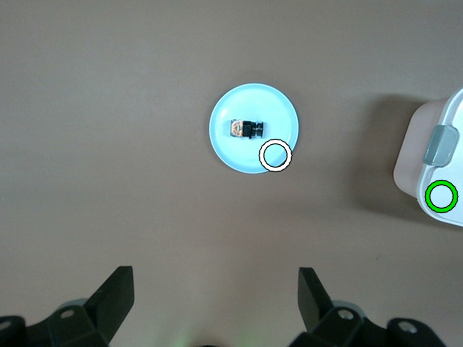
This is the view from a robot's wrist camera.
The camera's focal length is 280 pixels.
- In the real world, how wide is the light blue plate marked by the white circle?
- Approx. 18.7 cm.
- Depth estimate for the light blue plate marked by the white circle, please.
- Approx. 60.3 cm.
